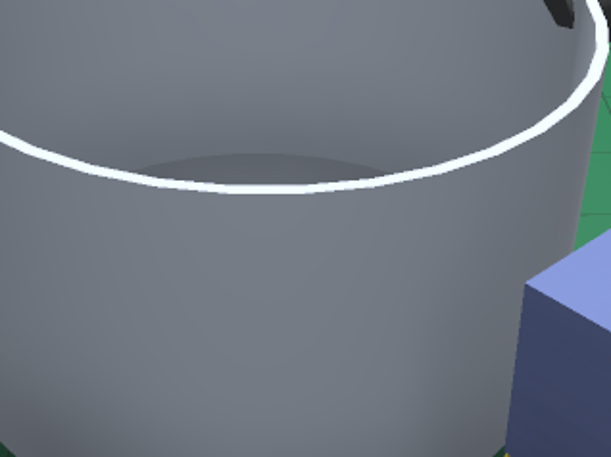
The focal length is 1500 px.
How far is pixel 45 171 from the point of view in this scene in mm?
309

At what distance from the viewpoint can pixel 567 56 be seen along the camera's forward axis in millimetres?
392

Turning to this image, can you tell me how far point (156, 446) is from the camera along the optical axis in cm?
34.2

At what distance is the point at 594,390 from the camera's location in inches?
10.28

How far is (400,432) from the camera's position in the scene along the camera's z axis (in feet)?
1.137

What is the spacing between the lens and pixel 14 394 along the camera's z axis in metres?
0.359

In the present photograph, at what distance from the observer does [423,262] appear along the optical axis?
0.319 metres

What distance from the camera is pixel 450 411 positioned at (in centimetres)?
35.2

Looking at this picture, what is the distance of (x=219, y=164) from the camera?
0.479 m
